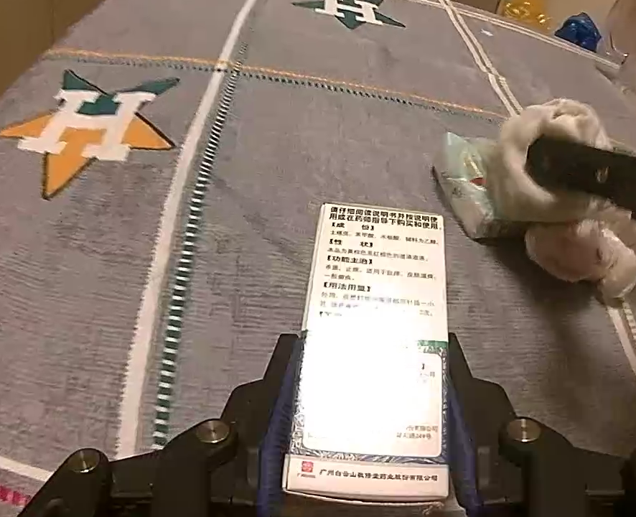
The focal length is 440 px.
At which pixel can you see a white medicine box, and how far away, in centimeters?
(376, 322), 10.2 centimeters

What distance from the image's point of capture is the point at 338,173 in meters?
0.21

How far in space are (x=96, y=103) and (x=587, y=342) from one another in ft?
0.90

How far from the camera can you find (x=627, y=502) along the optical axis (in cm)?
5.7

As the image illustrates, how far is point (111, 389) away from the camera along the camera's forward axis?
12.4cm

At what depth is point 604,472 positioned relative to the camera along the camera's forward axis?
0.212ft

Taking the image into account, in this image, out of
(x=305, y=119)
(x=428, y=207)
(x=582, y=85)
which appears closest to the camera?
(x=428, y=207)

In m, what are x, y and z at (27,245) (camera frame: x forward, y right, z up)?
(0.147, -0.116, 0.003)

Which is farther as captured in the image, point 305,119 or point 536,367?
point 305,119

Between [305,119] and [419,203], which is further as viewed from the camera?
[305,119]

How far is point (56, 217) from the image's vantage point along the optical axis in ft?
0.52

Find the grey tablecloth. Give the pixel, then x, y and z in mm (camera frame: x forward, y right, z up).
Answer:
[85, 294], at (142, -83, -14)

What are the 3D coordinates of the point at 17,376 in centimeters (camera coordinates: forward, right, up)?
(11.7, -9.9, -4.0)

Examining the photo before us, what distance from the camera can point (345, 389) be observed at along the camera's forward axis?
0.09 meters

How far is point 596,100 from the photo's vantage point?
358 millimetres

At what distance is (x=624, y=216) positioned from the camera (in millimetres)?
170

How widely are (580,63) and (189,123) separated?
1.544 ft

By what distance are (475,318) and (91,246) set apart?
0.502 ft

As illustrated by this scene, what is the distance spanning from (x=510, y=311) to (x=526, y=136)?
74 mm
